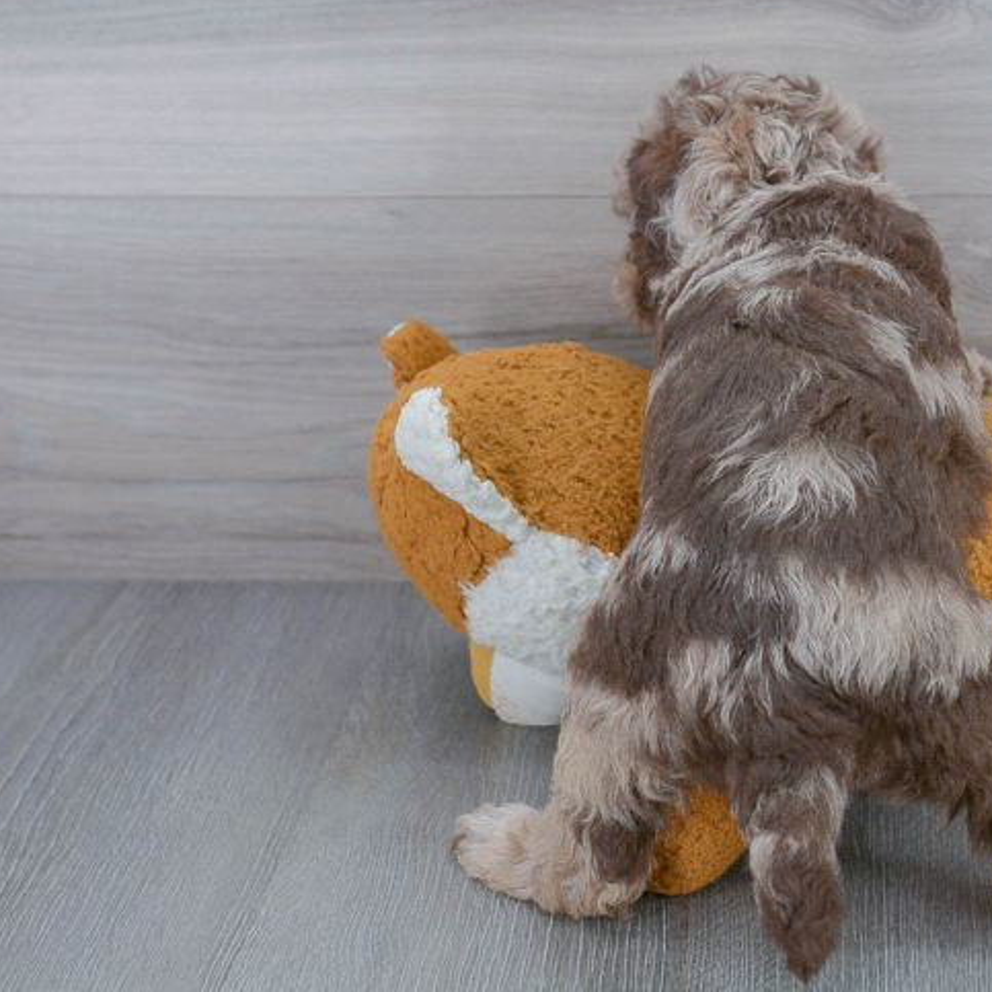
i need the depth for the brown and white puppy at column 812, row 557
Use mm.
about 729 millimeters
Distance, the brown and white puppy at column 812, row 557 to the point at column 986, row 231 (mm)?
about 301 millimeters
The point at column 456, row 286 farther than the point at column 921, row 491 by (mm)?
about 243 millimeters
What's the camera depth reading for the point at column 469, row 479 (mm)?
about 816 millimeters
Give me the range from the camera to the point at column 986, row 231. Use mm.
about 979 millimeters
